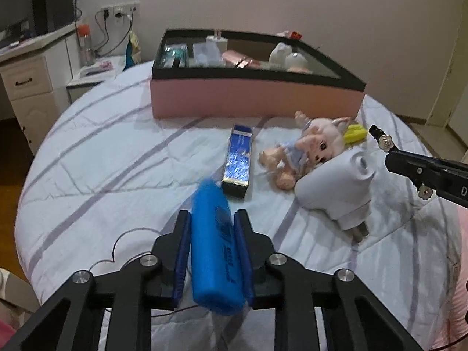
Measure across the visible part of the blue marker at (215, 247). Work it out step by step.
Real span ≈ 1.9 cm
Edge pixels: (190, 250), (235, 245)
Span in pixels = √((235 - 190)² + (250 - 245)²) = 45 px
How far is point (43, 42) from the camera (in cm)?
67.0
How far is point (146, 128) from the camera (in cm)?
22.1
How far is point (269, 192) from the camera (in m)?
0.168
